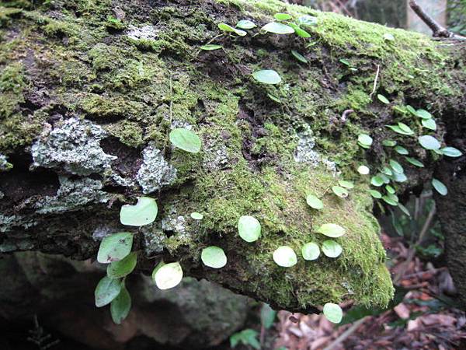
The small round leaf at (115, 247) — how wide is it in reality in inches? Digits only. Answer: 0.6
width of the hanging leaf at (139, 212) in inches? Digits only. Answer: 0.6
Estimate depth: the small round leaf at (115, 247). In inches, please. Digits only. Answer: 10.2
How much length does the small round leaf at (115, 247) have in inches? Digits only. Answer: 0.9
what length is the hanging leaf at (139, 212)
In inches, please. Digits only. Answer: 0.9
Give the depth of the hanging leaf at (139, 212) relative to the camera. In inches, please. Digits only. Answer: 10.1
